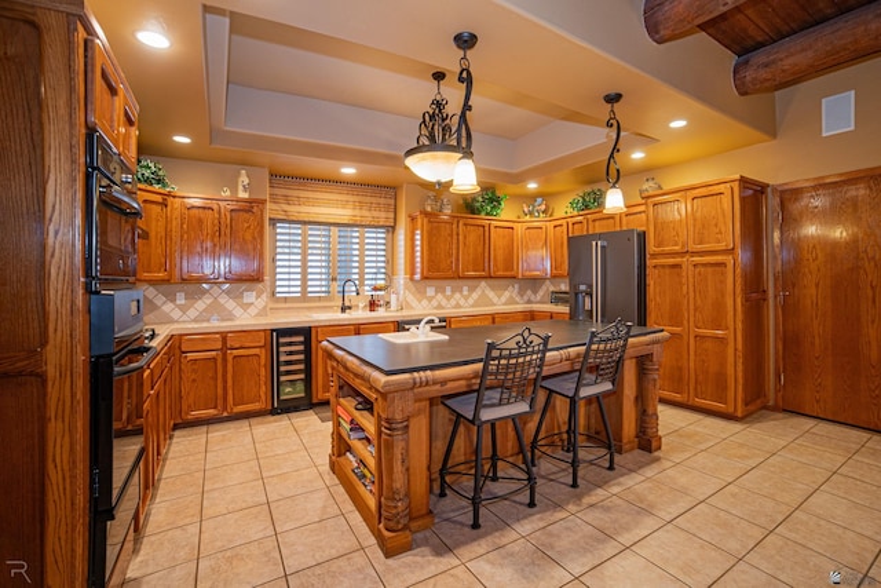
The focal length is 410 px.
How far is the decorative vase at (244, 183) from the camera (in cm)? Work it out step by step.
Opposite edges: (243, 169), (243, 198)
True span: about 29.4 cm
Apparent span = 198 - 169 = 29 px
Distance from the camera = focal length * true span / apparent span = 410 * 29.4 / 29 = 415.7 cm
